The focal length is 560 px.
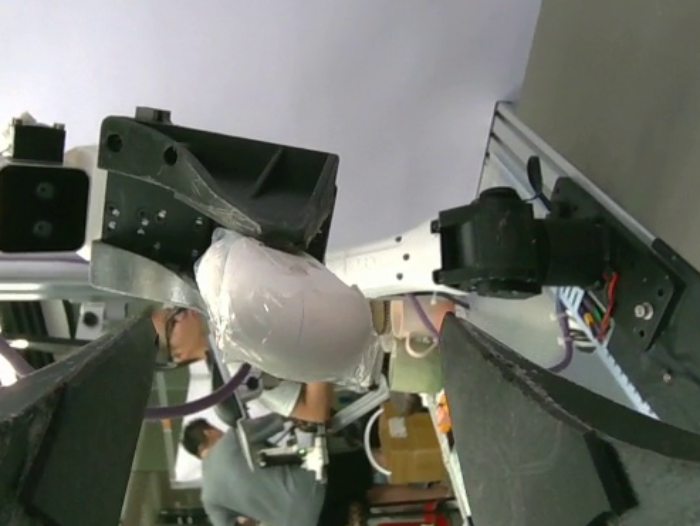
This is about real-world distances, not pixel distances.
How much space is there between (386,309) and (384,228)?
0.741 feet

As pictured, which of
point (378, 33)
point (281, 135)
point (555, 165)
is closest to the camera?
point (555, 165)

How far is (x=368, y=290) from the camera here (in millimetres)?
553

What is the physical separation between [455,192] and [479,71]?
17.7cm

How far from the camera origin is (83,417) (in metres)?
0.093

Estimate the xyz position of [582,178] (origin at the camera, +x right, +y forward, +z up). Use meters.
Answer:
(0.227, 0.557, 0.083)

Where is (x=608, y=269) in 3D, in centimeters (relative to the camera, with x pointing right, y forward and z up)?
(22.4, 49.7, -0.5)

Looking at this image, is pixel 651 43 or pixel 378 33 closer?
pixel 651 43

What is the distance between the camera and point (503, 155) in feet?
2.437

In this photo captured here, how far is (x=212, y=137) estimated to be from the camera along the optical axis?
0.233 meters

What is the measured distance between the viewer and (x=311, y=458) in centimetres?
289.0

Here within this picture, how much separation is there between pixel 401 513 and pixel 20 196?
358.6 centimetres

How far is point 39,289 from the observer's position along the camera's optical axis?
2.598ft

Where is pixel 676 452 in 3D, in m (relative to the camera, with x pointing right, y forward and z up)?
(0.037, 0.065, -0.021)

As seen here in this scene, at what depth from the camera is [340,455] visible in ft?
9.635

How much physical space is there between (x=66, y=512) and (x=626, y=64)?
53.6 cm

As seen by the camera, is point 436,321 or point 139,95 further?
point 436,321

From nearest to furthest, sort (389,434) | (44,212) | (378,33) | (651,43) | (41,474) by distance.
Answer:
(41,474) → (44,212) → (651,43) → (378,33) → (389,434)

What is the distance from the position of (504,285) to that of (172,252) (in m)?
0.315

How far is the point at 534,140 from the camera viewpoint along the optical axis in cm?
65.3

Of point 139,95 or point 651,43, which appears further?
point 139,95

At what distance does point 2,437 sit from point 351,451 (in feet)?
10.023

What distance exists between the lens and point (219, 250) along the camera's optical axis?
173 mm
